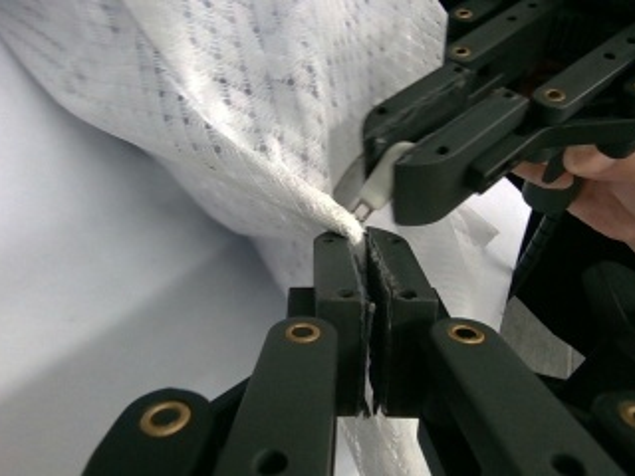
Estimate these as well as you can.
The camera depth at the surface at x=38, y=365 is 125 millimeters.
The surface at x=411, y=189 lies at roughly 145 millimeters from the camera.
A straight line from the surface at x=411, y=189 to the surface at x=437, y=425 would be 89 millimeters long.
Between the surface at x=413, y=173 and the surface at x=110, y=304, the distance is 111 millimeters.
